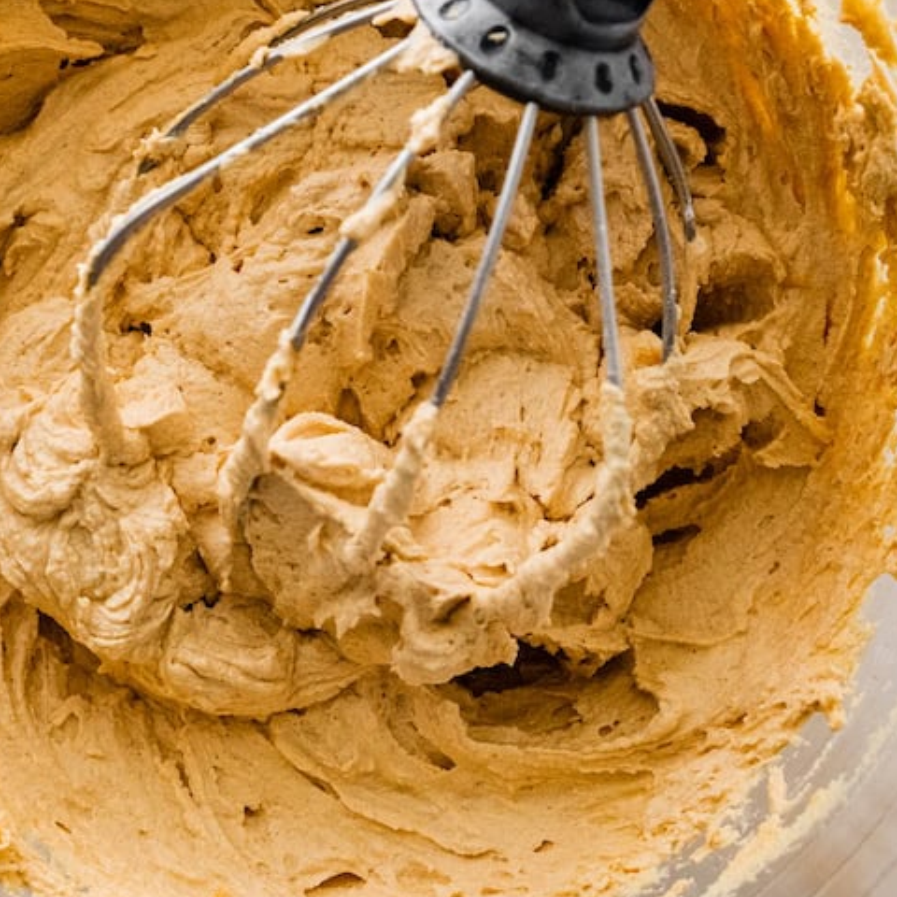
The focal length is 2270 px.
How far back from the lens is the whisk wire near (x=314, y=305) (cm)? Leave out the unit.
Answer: 33.3
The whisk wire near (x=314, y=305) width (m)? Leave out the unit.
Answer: 0.002
